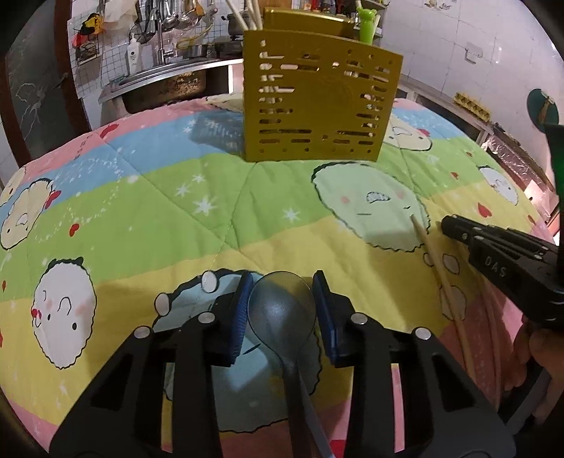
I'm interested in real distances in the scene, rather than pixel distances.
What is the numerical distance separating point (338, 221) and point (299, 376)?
0.364 ft

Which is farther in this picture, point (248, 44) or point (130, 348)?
point (248, 44)

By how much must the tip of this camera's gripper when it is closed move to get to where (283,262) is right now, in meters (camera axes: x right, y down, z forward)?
(0.001, -0.010, 0.007)

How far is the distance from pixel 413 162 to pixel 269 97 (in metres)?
0.192

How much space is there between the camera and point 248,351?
0.329 feet

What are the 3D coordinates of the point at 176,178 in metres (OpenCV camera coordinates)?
(-0.099, -0.043, 0.185)

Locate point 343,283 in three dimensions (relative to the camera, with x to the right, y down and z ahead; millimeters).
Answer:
(39, 37, 130)

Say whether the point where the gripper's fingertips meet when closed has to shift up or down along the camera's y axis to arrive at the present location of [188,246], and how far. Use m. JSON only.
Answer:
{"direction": "up", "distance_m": 0.019}

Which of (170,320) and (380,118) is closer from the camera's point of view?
(170,320)

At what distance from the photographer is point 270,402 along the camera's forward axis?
82mm

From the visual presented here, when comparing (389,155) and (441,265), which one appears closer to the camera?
(441,265)

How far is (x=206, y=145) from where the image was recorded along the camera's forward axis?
22.1cm

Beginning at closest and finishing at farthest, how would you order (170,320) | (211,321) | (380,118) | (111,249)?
(211,321) → (170,320) → (111,249) → (380,118)

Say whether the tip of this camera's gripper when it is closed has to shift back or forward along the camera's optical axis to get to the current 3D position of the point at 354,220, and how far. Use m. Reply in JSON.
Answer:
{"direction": "forward", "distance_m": 0.033}

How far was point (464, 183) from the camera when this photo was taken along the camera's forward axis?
8.40 inches

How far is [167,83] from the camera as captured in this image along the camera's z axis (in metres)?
0.738

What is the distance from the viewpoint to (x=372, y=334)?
64mm

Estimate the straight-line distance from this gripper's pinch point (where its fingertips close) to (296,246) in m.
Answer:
0.026

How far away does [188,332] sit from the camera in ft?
0.211

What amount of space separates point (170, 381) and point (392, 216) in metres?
0.199

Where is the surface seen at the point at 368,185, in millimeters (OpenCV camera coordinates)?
(82, -37, 193)

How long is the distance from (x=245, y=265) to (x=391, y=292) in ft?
0.320

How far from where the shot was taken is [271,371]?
94 mm

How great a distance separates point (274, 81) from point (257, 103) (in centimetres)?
2.4

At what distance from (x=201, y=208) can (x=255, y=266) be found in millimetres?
68

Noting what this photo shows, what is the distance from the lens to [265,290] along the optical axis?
11.1 centimetres

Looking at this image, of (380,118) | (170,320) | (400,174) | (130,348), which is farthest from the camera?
(400,174)
